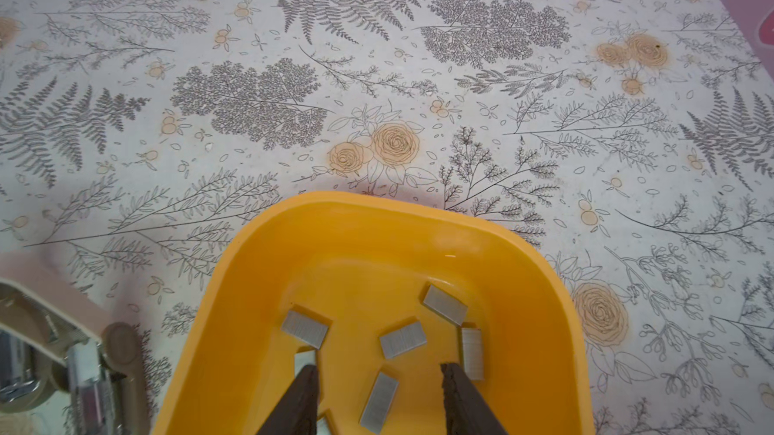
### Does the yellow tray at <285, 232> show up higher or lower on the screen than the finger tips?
Higher.

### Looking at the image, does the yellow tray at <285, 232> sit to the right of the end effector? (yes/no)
no

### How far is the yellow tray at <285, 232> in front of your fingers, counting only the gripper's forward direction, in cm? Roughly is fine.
Approximately 7 cm.

